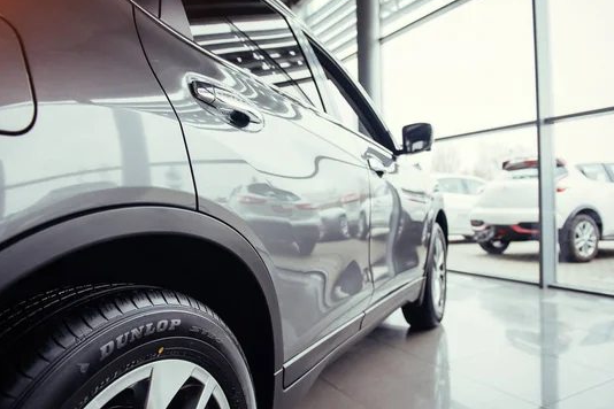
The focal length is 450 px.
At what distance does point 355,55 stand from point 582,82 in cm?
379

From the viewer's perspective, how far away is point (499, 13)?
4.87m

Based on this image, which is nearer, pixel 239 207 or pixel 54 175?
pixel 54 175

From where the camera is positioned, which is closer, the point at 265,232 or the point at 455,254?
the point at 265,232

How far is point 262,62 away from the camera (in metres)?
1.36

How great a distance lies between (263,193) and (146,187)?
1.12ft

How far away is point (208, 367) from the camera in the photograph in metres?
0.86

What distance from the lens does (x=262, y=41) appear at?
144cm

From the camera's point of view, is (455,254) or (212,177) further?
(455,254)

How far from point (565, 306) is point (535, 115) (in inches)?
71.8

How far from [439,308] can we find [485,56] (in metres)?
3.42

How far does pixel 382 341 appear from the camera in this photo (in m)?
2.69

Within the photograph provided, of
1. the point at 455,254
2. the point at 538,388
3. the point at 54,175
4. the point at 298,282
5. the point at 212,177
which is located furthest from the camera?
the point at 455,254

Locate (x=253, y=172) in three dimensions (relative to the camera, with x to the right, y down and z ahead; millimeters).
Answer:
(-120, -71, 1009)

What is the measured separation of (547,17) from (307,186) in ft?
13.7

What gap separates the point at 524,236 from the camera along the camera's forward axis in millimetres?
4926

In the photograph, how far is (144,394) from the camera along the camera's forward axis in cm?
75

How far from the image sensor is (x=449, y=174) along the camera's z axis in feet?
19.6

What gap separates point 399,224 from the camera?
208 cm

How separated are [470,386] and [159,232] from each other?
1756mm

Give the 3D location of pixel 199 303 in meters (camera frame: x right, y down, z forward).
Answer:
(-0.21, 0.20, 0.90)

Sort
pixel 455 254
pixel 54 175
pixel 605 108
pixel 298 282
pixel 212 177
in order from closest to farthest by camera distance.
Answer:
pixel 54 175 < pixel 212 177 < pixel 298 282 < pixel 605 108 < pixel 455 254

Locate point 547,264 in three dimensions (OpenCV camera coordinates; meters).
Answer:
(2.28, 0.57, 4.28)
